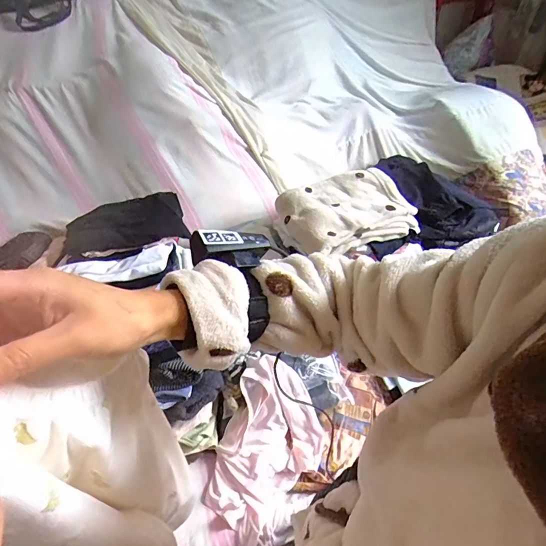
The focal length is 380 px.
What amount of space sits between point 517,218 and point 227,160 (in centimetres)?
108.7

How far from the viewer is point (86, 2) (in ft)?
3.512

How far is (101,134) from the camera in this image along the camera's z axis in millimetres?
1008

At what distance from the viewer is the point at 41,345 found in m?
0.217

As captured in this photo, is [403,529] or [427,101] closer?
[403,529]

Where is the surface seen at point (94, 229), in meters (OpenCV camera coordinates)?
(-0.432, -0.105, 0.924)

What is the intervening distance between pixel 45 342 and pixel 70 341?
1.3 centimetres

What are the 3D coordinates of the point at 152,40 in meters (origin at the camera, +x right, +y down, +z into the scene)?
(-0.358, -0.689, 1.134)

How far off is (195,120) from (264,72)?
1.348 feet

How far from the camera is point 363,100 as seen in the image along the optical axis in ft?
6.002

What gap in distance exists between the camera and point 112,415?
1.057 feet

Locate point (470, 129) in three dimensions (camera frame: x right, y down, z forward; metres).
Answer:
(0.930, -0.673, 1.796)

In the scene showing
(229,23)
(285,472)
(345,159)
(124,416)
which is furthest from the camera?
(345,159)

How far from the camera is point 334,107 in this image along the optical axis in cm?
167.6

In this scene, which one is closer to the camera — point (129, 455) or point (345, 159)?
point (129, 455)

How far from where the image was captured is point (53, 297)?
0.740ft

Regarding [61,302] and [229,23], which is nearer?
[61,302]

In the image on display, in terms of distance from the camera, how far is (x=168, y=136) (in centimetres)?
101.1

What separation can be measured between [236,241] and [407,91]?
93.48 inches

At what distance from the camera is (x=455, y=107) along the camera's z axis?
6.178 feet

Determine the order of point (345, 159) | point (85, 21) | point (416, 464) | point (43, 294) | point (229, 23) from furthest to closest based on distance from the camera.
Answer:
1. point (345, 159)
2. point (229, 23)
3. point (85, 21)
4. point (416, 464)
5. point (43, 294)

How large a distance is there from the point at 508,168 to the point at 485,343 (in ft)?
5.253

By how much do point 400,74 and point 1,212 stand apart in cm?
235.9
